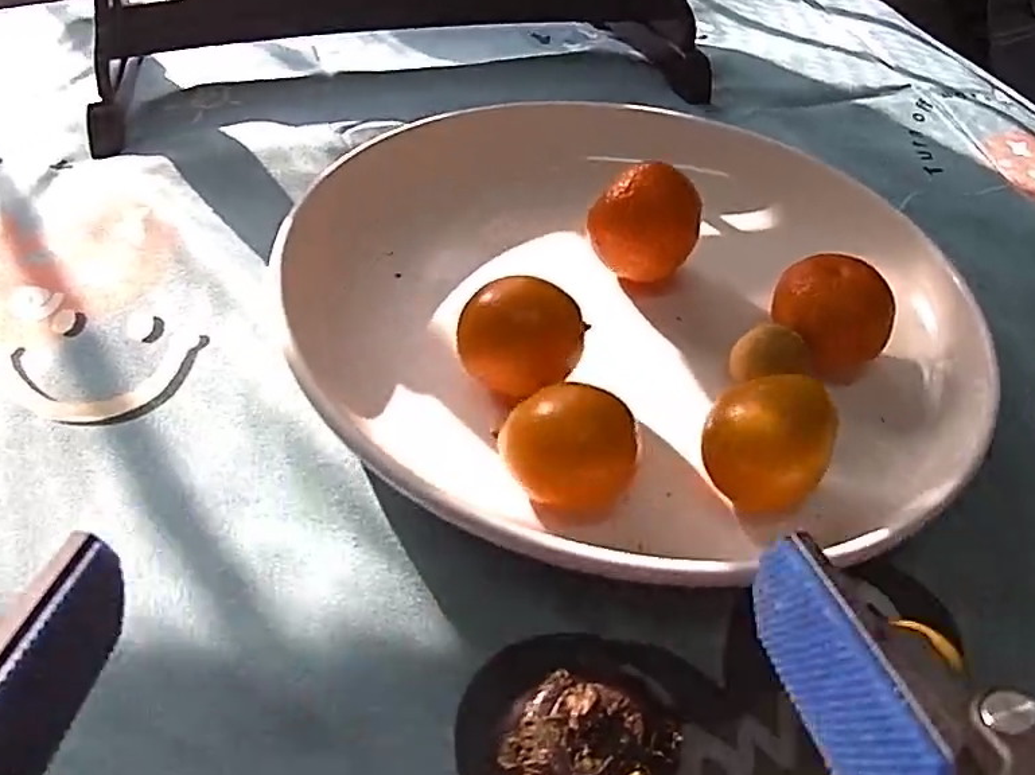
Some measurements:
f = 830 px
[INFO] more distant: the white plate @ 454,203 or the orange fruit @ 641,228: white plate
[INFO] the orange fruit @ 641,228 grip opening (centimeters): 4.5
[INFO] the orange fruit @ 641,228 distance from the white plate @ 454,203 (centimeters): 8.7
